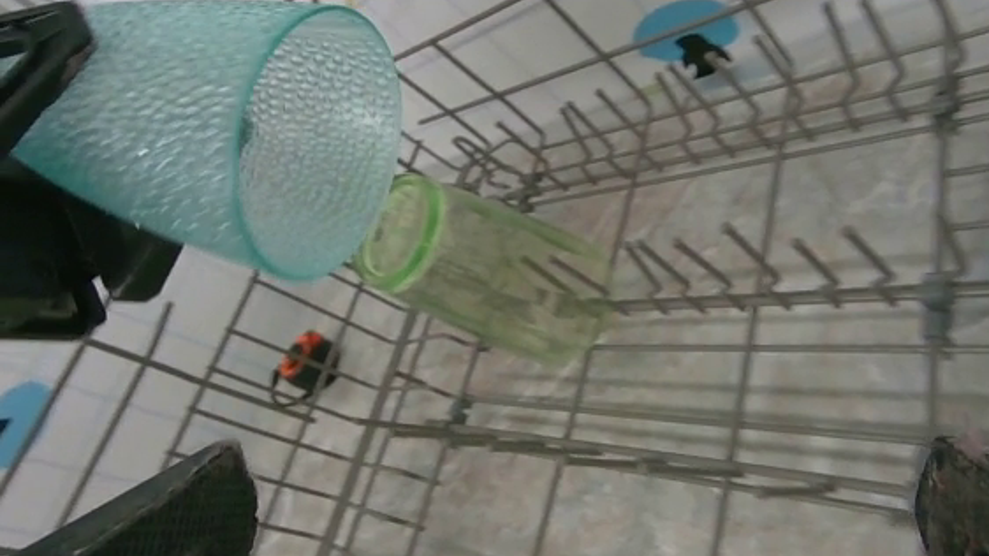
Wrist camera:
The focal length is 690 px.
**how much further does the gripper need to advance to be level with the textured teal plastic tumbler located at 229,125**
8.4 cm

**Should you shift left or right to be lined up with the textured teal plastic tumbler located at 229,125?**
Left

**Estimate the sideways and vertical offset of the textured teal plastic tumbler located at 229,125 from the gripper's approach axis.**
8.3 cm to the left / 2.4 cm up

